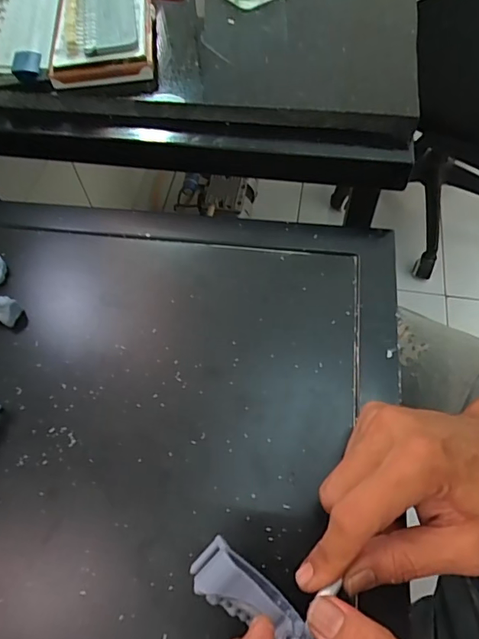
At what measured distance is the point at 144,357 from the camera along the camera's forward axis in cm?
36.3

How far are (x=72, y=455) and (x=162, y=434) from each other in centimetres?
6.5

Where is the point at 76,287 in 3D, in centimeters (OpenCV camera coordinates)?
(-14.3, -2.8, 40.0)

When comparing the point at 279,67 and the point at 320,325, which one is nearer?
the point at 320,325

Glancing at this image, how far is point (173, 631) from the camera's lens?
27.2 cm

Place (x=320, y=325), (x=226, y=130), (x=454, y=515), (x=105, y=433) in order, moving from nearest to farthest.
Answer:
(x=454, y=515), (x=105, y=433), (x=320, y=325), (x=226, y=130)

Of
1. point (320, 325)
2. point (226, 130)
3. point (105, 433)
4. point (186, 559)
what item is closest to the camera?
point (186, 559)

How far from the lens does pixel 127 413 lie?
1.123ft

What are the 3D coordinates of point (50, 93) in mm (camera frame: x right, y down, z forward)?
(-180, -214, 434)

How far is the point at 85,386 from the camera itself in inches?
13.94

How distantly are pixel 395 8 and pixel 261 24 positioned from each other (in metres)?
0.157

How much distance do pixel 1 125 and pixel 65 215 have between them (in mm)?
134

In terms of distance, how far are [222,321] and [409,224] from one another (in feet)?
3.242

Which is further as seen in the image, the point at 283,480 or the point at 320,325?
the point at 320,325

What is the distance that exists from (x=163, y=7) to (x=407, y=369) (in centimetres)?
49.0

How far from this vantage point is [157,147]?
416 millimetres

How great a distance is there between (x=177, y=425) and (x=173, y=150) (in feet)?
0.804

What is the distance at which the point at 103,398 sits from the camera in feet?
1.144

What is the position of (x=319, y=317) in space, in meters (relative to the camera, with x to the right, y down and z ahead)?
(0.066, -0.001, 0.378)

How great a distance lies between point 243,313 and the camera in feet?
1.245

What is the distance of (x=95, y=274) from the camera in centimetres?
40.5

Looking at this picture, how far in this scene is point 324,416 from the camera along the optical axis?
0.335 m

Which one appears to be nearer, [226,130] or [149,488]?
[149,488]
